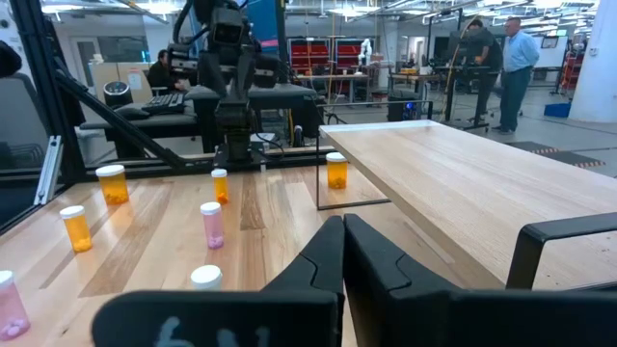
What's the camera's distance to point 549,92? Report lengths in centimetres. 463.0 centimetres
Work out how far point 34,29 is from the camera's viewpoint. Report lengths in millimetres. 579 millimetres
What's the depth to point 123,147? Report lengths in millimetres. 1042 millimetres
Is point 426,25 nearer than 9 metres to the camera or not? yes
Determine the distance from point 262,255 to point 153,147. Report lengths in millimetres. 450 millimetres
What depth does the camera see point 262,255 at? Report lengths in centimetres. 41.7 centimetres
